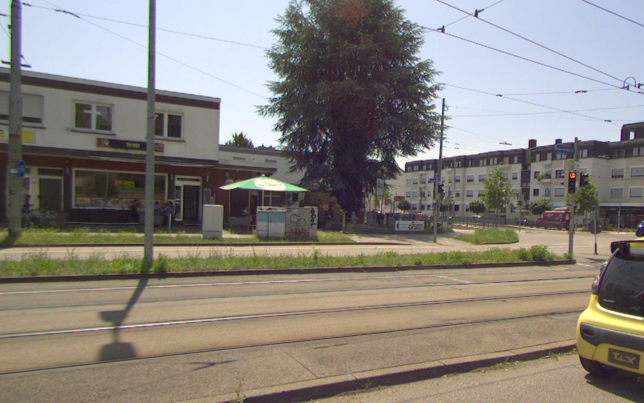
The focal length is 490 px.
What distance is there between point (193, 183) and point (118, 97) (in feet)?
21.5

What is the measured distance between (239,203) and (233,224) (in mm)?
3515

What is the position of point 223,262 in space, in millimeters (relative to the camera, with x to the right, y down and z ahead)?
(-2108, 1287, 10967)

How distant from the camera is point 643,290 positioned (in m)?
4.03

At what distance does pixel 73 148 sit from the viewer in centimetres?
2545

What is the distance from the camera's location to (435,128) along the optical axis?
40.5 meters

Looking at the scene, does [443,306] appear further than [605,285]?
Yes

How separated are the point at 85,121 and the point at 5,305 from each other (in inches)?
1072

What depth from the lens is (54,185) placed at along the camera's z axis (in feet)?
90.9

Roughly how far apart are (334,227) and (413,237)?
203 inches

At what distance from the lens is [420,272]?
37.9 feet

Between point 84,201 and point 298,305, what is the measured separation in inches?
918

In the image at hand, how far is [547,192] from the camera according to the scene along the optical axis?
74263 mm

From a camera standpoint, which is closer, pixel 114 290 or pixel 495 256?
pixel 114 290

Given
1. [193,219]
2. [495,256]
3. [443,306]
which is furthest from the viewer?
[193,219]

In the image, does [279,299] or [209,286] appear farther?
[209,286]

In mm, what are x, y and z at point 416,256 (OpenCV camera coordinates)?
(2535, 1400, 12846)

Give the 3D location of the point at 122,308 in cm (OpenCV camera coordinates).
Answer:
(-269, 141, 703)

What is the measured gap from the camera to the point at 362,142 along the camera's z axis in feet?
132

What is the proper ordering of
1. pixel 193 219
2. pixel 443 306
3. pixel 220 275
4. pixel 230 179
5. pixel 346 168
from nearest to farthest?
1. pixel 443 306
2. pixel 220 275
3. pixel 193 219
4. pixel 230 179
5. pixel 346 168

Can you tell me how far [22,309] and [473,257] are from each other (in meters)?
10.8

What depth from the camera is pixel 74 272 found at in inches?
379

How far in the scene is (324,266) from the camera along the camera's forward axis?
11.6 metres
